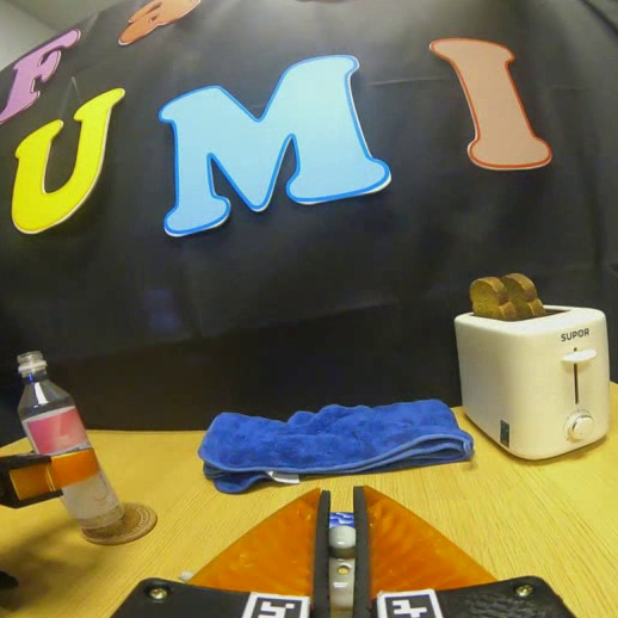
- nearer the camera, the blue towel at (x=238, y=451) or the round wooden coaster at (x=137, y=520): The round wooden coaster.
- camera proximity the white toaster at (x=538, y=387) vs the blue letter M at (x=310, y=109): The white toaster.
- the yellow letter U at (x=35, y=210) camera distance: 22.0 in.
